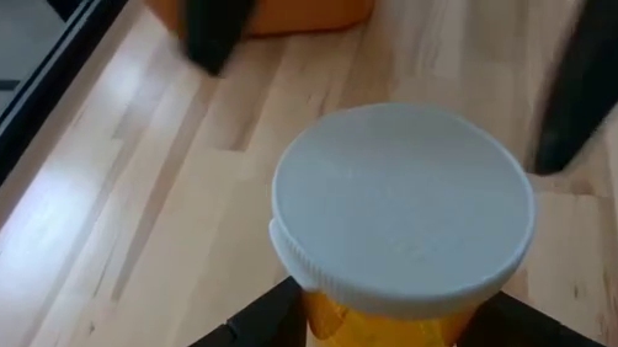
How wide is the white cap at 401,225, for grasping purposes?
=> Roughly 42 mm
